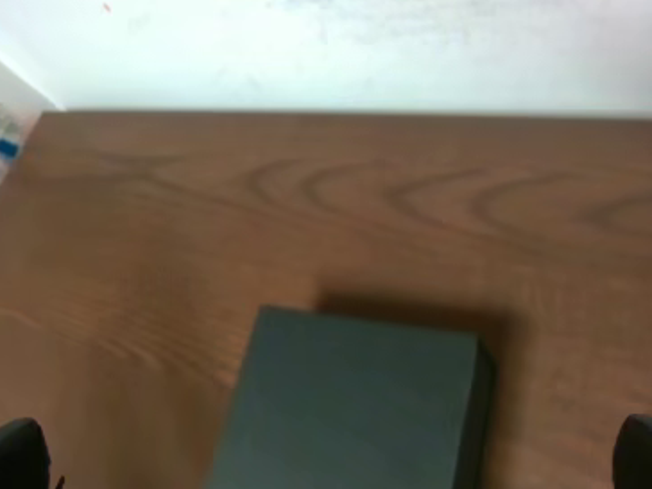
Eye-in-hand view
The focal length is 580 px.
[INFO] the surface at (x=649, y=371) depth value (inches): 17.8
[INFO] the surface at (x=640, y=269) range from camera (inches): 19.2
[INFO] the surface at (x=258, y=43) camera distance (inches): 27.4
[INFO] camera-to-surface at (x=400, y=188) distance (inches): 24.8
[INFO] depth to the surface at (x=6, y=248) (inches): 35.3
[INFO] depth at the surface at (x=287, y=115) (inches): 29.8
